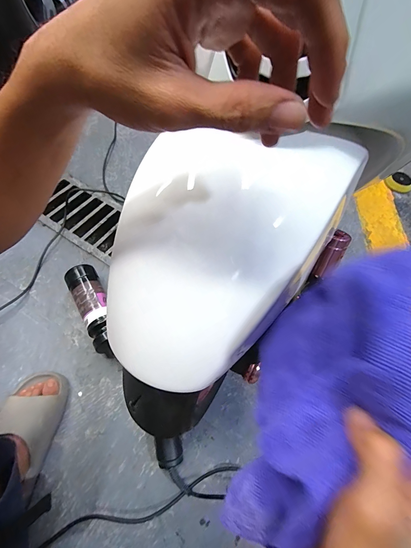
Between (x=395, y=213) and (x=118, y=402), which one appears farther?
(x=395, y=213)

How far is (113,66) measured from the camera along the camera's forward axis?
4.78 inches

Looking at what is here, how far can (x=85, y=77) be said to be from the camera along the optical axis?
13.1cm

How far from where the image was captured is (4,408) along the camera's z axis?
1.877 ft

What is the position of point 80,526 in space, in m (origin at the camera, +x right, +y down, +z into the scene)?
(-0.241, 0.488, 0.532)

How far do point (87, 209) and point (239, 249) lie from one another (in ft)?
2.757

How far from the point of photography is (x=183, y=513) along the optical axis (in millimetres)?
555

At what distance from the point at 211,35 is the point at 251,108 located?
0.203 feet

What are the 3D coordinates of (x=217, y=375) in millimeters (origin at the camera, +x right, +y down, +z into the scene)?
(12, 100, 270)

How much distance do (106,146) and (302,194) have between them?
3.483ft

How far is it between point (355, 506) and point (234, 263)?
173 millimetres

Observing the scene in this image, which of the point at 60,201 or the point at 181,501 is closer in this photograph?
the point at 181,501

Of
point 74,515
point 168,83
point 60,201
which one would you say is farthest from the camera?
point 60,201

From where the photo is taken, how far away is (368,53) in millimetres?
217

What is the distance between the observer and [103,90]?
0.132 m

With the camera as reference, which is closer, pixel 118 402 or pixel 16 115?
pixel 16 115

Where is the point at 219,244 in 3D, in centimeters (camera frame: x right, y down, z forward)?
(1.2, -2.6, 24.2)

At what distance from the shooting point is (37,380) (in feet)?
2.070

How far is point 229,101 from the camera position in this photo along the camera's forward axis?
0.121 meters

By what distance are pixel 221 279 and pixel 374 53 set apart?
21.8cm

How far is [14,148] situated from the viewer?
0.185m

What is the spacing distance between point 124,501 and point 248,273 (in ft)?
1.954

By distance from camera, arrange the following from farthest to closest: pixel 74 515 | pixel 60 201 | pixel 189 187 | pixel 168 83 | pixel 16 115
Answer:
pixel 60 201
pixel 74 515
pixel 189 187
pixel 16 115
pixel 168 83
